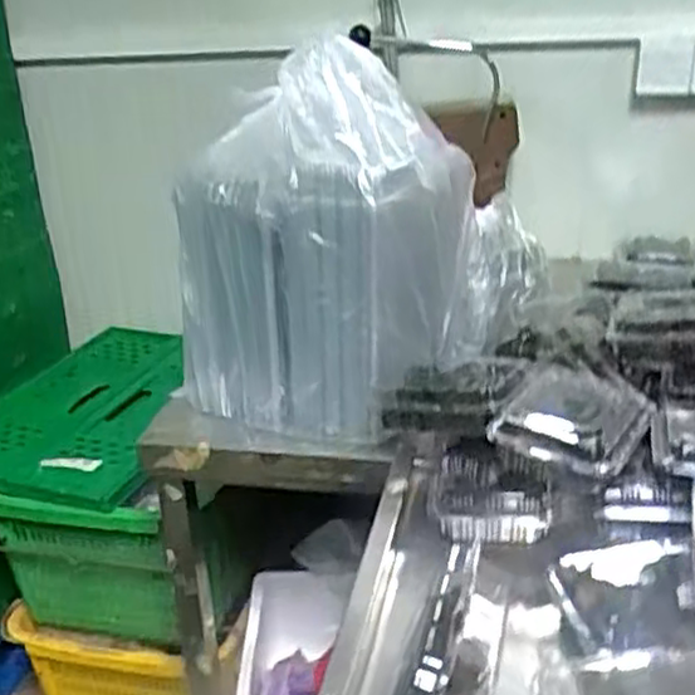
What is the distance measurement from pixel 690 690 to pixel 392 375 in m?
0.47

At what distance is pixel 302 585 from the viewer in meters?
1.42

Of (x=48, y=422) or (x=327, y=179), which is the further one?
(x=48, y=422)

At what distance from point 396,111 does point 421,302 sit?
0.767ft

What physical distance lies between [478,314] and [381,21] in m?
0.63

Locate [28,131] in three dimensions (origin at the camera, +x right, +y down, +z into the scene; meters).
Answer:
(-0.505, -0.342, 1.410)

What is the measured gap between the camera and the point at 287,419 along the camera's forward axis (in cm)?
107.8

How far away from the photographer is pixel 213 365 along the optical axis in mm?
1086

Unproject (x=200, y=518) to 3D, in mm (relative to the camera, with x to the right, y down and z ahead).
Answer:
(-239, 278, 1417)

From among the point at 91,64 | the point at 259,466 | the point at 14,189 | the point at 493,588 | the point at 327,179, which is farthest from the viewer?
the point at 14,189

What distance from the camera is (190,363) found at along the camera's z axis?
1.14 meters

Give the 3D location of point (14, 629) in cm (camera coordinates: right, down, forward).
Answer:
(-56.7, 47.9, 147.3)

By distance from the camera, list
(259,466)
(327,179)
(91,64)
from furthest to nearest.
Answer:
(91,64), (259,466), (327,179)

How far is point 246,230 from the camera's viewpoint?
1004 millimetres

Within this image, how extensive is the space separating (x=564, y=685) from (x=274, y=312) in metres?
0.55

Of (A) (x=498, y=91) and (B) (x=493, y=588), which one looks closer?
(B) (x=493, y=588)

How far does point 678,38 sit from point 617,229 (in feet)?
1.36

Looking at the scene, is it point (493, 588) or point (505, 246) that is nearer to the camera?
point (493, 588)

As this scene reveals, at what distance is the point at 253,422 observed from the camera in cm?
109.5

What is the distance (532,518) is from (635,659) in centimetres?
19.5

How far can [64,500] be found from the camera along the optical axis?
1.31 meters

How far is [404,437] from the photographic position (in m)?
0.99

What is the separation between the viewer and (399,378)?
1.04m
